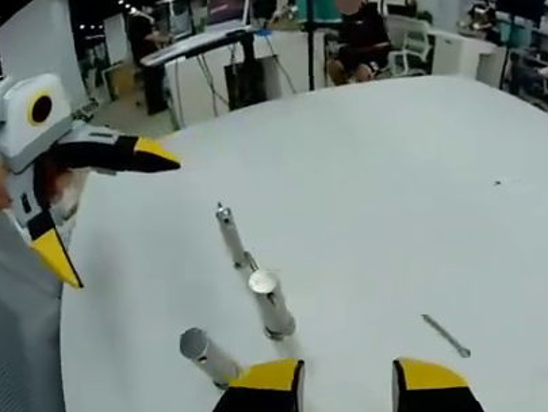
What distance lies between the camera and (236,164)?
423 mm

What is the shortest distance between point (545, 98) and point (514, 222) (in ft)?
13.575

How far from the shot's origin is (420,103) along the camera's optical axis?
55.8cm

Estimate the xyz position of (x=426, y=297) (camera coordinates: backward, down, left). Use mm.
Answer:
(-209, 77, -128)

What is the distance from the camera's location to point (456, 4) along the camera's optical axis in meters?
3.329

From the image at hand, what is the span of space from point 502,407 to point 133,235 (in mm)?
420

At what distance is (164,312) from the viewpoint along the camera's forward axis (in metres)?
0.242

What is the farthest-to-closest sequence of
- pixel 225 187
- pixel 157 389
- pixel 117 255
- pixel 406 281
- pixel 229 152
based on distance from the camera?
pixel 229 152
pixel 225 187
pixel 117 255
pixel 406 281
pixel 157 389

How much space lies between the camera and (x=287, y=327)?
19.6 cm

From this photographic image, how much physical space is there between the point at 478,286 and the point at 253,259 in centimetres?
21.5

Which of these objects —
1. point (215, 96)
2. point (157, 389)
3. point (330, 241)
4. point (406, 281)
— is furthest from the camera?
point (215, 96)

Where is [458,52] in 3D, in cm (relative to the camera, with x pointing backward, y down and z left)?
(-243.4, -184.2, -195.3)

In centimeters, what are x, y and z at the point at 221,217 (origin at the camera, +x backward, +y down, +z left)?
(-23.0, 0.9, 4.3)

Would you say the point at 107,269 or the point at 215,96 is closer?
the point at 107,269

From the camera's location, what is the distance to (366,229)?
28.3cm

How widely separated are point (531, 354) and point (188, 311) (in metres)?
0.303

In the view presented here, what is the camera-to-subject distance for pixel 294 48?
1911mm

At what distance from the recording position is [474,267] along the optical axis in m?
0.220

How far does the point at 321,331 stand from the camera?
20.5 centimetres

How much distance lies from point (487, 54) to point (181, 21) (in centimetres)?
440.6

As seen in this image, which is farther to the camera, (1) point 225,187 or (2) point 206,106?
(2) point 206,106

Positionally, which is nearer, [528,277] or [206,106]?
[528,277]
